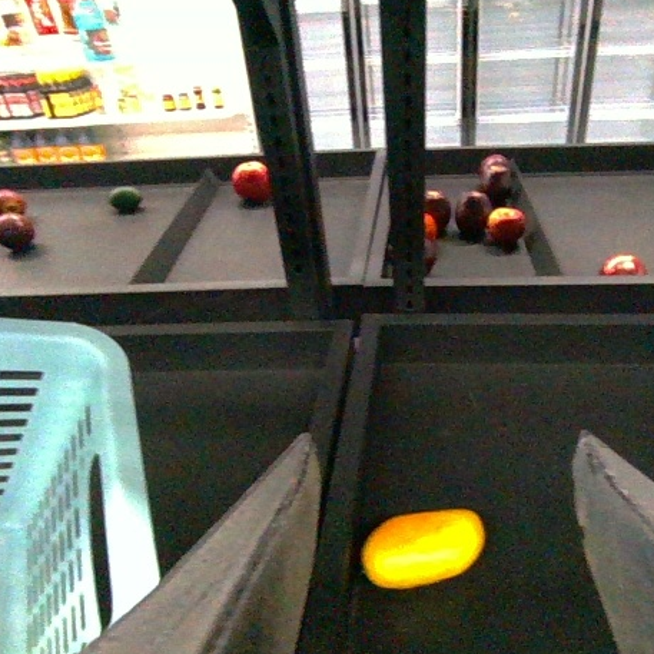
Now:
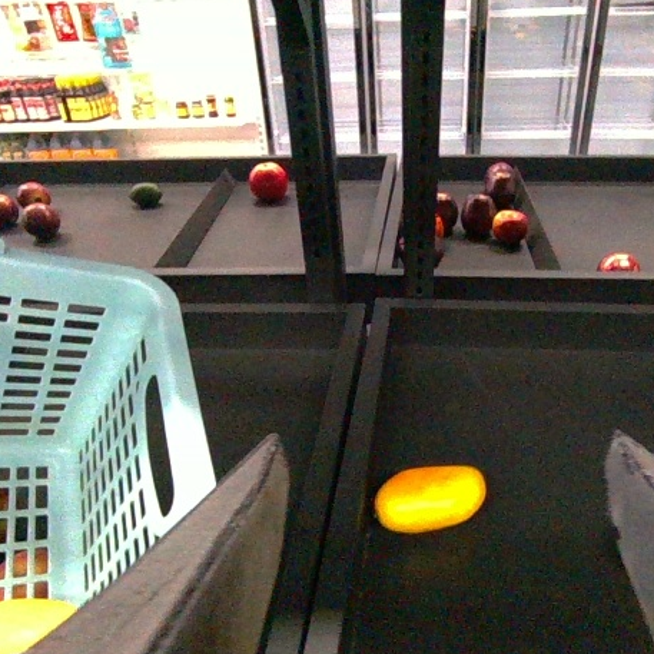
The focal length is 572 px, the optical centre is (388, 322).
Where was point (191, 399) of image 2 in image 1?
[135, 487]
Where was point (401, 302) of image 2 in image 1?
[390, 318]
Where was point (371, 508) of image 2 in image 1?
[358, 562]
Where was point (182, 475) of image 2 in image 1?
[116, 591]
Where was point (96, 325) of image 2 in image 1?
[35, 390]
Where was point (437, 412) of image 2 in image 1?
[430, 441]
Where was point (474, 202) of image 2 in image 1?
[467, 200]
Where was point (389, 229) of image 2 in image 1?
[379, 233]
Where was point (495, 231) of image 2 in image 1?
[491, 230]
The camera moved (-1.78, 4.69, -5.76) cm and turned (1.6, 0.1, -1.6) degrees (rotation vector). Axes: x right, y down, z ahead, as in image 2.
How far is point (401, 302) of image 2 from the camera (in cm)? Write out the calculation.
In image 1: (390, 318)
Lens distortion: small
With the camera's turn undone = (390, 318) rotated by (-1.6, -0.1, 1.6) degrees = (389, 334)
Parallax in y = 334 - 302 = 32 px
Pixels from centre = 334 - 322 = 12 px
Depth = (focal length × move down - pixels from centre × move ahead) / parallax = (572 × 4.69 - 12 × (-5.76)) / 32 = (2682.68 - (-69.12)) / 32 = 2751.8 / 32 = 86.0 cm
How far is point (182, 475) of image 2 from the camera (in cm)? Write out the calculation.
In image 1: (116, 591)
Lens distortion: small
With the camera's turn undone = (116, 591) rotated by (-1.6, -0.1, 1.6) degrees = (103, 603)
Parallax in y = 603 - 475 = 128 px
Pixels from centre = 603 - 322 = 281 px
Depth = (focal length × move down - pixels from centre × move ahead) / parallax = (572 × 4.69 - 281 × (-5.76)) / 128 = (2682.68 - (-1618.56)) / 128 = 4301.24 / 128 = 33.6 cm
